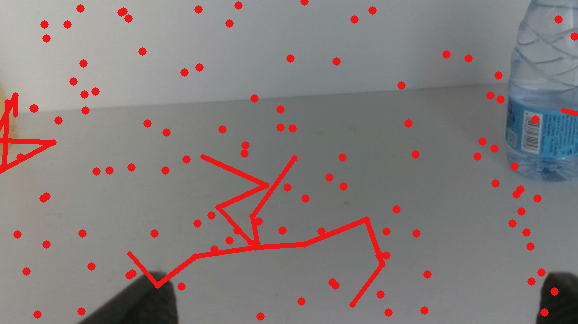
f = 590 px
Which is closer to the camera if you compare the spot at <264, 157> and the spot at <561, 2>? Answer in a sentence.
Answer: Comparing the spot at <264, 157> and the spot at <561, 2>, the smaller distance from the camera belongs to the spot at <561, 2>.
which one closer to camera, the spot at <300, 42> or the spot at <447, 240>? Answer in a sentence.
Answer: Measured from the camera, the closer of the spot at <300, 42> and the spot at <447, 240> is the spot at <447, 240>.
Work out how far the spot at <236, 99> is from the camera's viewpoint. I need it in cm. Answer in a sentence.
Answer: The range from the camera to the spot at <236, 99> is 66.2 cm.
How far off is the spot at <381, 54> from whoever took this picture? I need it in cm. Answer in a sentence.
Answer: The spot at <381, 54> appears at a camera distance of 62.1 cm.
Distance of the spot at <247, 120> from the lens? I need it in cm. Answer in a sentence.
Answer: The distance from the camera to the spot at <247, 120> is 61.6 cm.
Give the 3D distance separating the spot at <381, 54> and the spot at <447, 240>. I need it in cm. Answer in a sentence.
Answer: The direct distance between the spot at <381, 54> and the spot at <447, 240> works out to 27.9 cm.
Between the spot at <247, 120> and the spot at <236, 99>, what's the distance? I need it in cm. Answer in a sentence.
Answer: The spot at <247, 120> and the spot at <236, 99> are 5.6 cm apart.
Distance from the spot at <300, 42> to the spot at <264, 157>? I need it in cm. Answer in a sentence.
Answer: As the crow flies, the spot at <264, 157> to the spot at <300, 42> is 15.2 cm.
